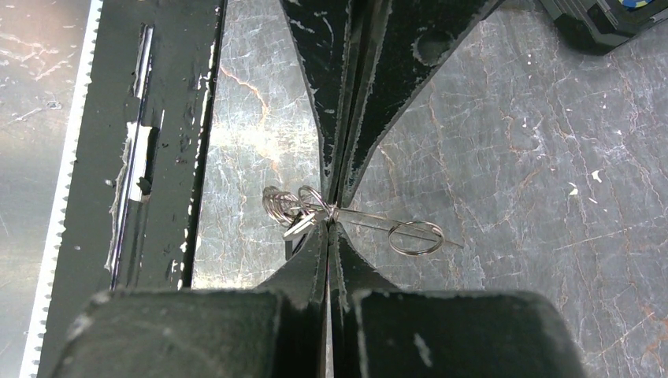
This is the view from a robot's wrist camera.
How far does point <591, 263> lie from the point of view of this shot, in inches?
11.4 in
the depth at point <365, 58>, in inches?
3.4 in
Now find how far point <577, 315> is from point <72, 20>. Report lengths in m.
0.534 m
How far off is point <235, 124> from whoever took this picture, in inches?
12.3 in
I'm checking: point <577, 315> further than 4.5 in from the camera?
yes
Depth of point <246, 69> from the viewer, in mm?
319 mm
